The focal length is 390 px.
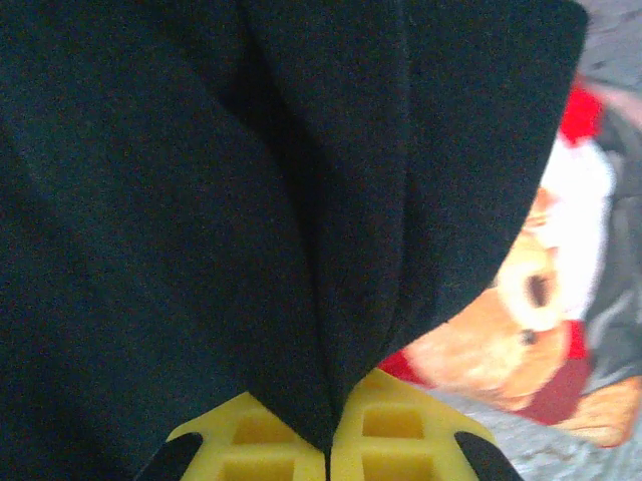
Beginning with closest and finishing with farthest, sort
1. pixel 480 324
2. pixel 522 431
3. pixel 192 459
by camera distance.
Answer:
pixel 192 459 → pixel 480 324 → pixel 522 431

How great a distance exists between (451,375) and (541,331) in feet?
0.184

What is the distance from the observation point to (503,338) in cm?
19.2

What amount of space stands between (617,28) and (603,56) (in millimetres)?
30

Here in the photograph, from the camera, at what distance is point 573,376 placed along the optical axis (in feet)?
0.681

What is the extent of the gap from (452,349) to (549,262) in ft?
0.242

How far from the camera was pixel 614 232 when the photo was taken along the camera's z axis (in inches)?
8.96

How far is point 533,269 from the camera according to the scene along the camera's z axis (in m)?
0.201

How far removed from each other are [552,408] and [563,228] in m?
0.096

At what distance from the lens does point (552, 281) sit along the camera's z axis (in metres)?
0.206

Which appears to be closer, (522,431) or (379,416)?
(379,416)

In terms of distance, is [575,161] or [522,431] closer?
[575,161]

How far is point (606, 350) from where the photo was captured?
21.7 centimetres

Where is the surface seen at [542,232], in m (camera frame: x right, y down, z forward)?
(0.116, -0.004, 0.205)

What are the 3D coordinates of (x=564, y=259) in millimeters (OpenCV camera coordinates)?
(131, 10, 210)

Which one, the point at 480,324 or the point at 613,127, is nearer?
the point at 480,324

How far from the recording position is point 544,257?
0.672 feet

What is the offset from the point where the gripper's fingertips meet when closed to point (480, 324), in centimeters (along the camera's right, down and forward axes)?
(7.6, 0.5, 9.5)

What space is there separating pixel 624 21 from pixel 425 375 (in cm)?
25.8

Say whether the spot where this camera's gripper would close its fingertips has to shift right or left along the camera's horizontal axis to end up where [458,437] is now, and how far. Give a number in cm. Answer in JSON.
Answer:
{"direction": "right", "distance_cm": 2.0}

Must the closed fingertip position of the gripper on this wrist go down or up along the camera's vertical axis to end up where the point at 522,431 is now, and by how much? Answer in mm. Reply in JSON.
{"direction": "down", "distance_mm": 91}

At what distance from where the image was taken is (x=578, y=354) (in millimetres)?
209

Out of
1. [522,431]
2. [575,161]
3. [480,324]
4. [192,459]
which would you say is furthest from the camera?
[522,431]

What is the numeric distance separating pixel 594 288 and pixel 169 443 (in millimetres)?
239

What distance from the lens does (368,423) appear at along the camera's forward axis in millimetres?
71

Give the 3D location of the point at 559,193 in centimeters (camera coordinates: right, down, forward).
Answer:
(12.9, -2.6, 21.1)

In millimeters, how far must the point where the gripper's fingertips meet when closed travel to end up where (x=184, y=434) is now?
38
